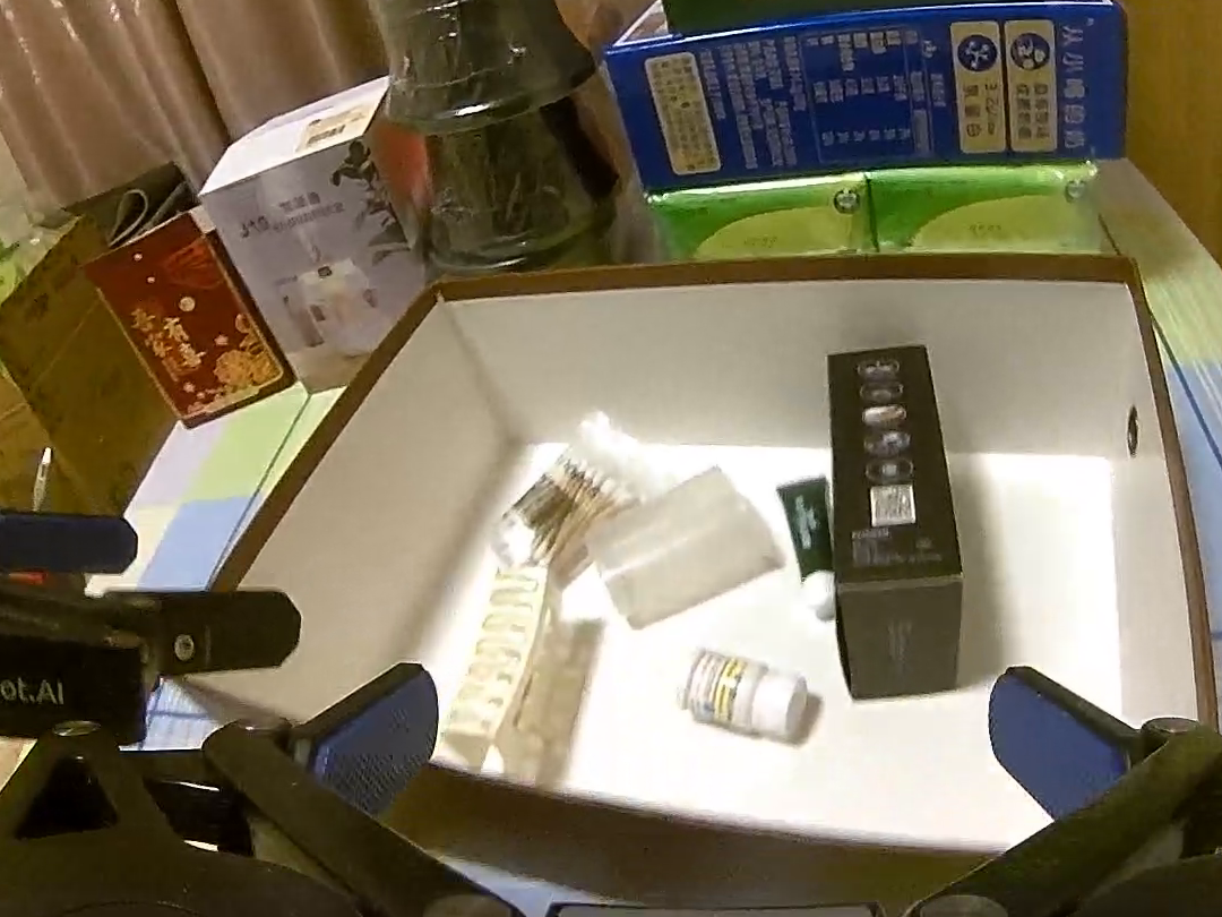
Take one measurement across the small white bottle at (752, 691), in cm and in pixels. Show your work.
True size: about 3.0 cm
Endpoints: (740, 735), (762, 662)
Size in pixels = sqrt((762 - 740)^2 + (735 - 662)^2) = 76 px
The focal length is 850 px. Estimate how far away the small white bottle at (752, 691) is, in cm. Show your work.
Distance = focal length * true size / size in pixels = 850 * 3.0 / 76 = 33.6 cm
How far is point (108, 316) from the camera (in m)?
1.10
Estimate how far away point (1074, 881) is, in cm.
6.1
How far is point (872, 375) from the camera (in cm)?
34.7
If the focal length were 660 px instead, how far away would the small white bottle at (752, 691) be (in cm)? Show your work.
Distance = focal length * true size / size in pixels = 660 * 3.0 / 76 = 26.1 cm
